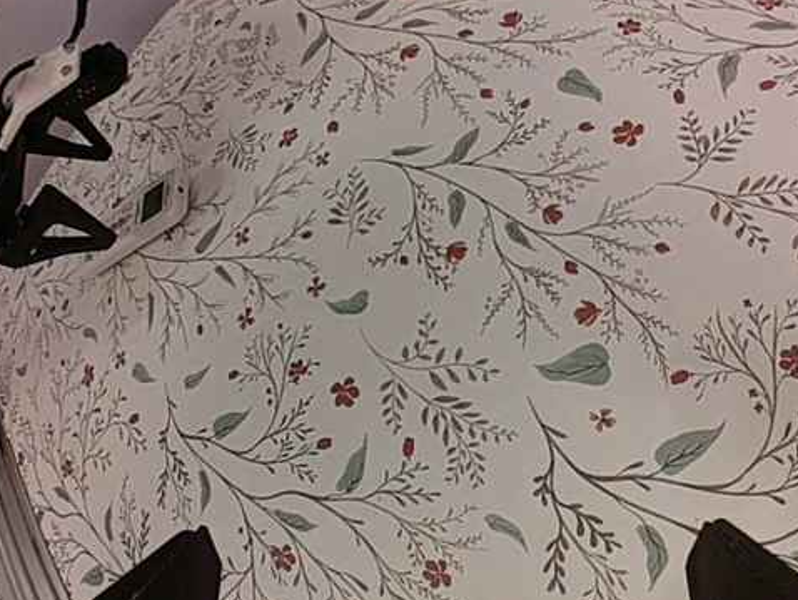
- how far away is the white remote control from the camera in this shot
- Looks like 395 millimetres.
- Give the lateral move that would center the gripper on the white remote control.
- I'd say 217 millimetres left.
